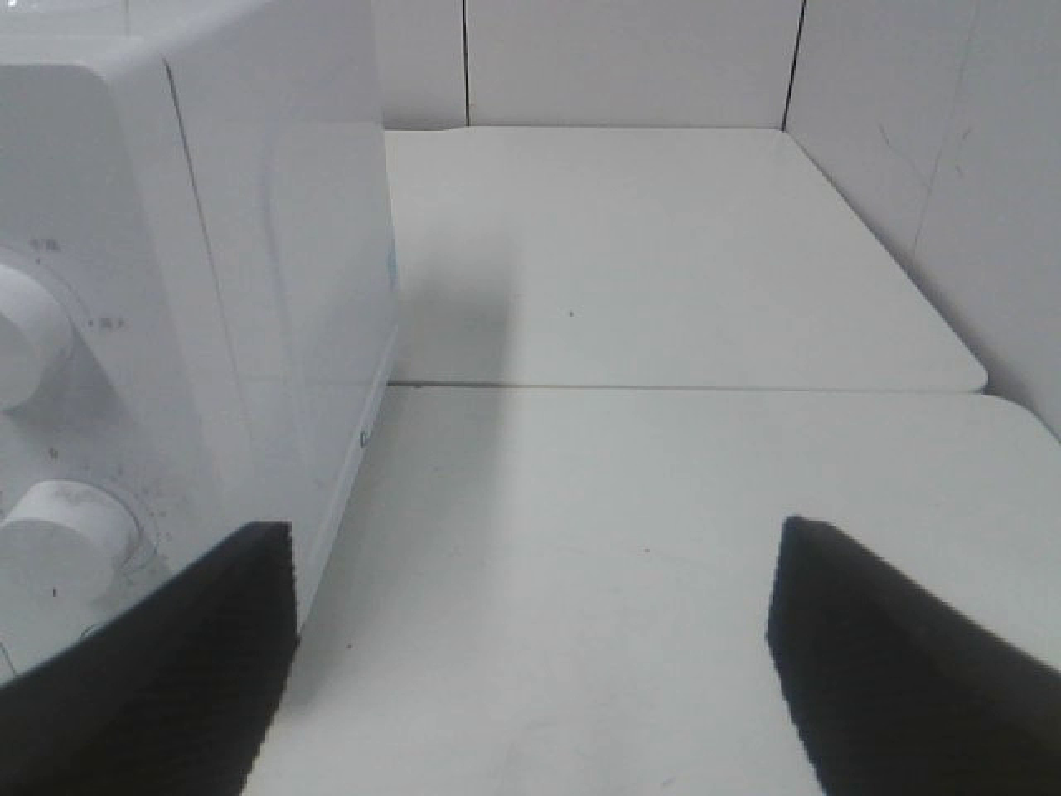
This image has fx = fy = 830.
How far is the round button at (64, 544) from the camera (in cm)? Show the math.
True span ≈ 3.8 cm
Opposite edges: (40, 595), (92, 486)
Span in pixels = √((92 - 40)² + (595 - 486)²) = 121 px
Depth = focal length · true span / span in pixels = 830 · 3.8 / 121 = 26.1 cm
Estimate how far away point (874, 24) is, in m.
0.754
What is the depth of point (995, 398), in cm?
53.4
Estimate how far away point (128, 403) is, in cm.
24.1
